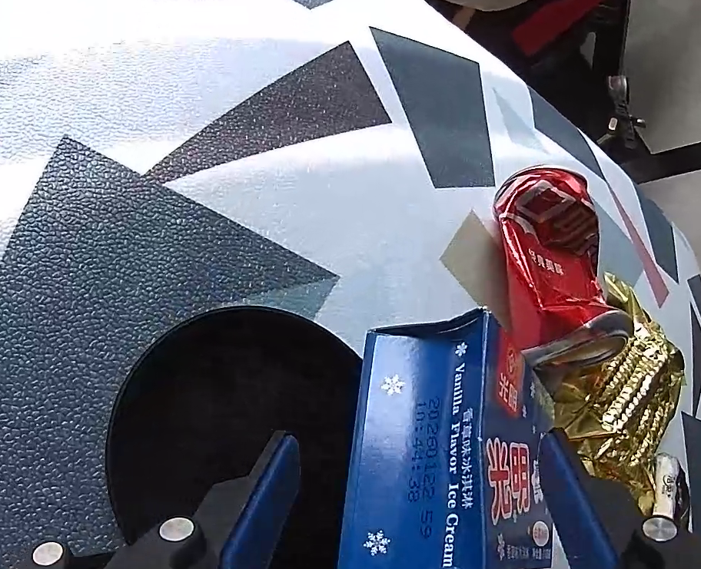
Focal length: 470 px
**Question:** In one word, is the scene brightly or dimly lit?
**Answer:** Brightly

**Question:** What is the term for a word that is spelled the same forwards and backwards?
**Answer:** Such a word is called a palindrome.

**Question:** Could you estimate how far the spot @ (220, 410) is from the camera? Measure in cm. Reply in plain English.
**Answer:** I'd estimate 13.7 centimetres.

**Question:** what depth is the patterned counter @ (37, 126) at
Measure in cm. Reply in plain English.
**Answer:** It's about 13.6 centimetres away.

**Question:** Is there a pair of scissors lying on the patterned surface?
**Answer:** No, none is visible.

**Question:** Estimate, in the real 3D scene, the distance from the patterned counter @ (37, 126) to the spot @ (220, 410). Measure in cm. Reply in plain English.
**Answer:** That's roughly 12.0 centimetres.

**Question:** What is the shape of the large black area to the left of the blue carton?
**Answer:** The large black area appears round.

